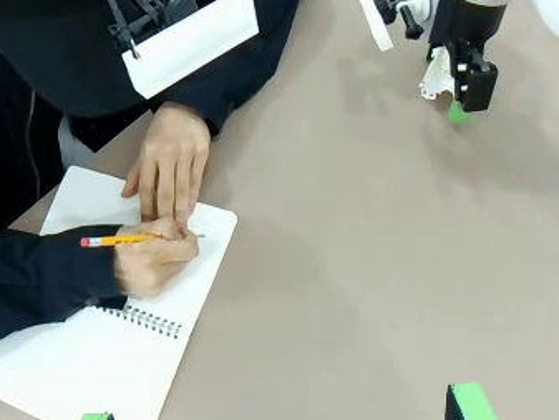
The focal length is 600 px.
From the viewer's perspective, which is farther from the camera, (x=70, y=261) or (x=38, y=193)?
(x=38, y=193)

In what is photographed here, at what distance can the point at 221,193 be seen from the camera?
65.6cm

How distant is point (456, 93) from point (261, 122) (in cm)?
22.3

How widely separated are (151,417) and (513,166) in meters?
0.479

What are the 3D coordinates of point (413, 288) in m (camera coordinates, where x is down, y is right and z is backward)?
(0.080, 0.140, -0.608)

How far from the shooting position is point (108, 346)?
1.952 ft

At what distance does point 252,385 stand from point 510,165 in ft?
1.230

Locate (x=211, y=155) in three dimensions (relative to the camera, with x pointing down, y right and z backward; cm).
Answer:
(-6.2, -7.6, -67.3)

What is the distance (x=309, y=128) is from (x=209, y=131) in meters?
0.113

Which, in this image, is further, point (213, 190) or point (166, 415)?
point (213, 190)

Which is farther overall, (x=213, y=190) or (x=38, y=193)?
(x=38, y=193)

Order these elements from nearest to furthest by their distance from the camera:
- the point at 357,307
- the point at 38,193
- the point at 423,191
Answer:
1. the point at 357,307
2. the point at 423,191
3. the point at 38,193

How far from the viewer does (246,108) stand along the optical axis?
0.695 m

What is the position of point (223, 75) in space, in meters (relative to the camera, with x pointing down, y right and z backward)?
(-0.149, -0.061, -0.651)

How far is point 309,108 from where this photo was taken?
0.690 metres

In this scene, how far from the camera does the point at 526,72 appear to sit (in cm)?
70.0

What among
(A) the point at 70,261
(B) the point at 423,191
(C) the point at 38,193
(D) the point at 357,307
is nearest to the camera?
(A) the point at 70,261

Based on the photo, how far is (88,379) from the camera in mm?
583

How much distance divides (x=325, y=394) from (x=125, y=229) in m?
0.255

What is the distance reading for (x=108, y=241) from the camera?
0.558 metres

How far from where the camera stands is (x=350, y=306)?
1.982ft

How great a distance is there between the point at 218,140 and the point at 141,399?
29.8cm

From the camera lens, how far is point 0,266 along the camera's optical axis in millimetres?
564
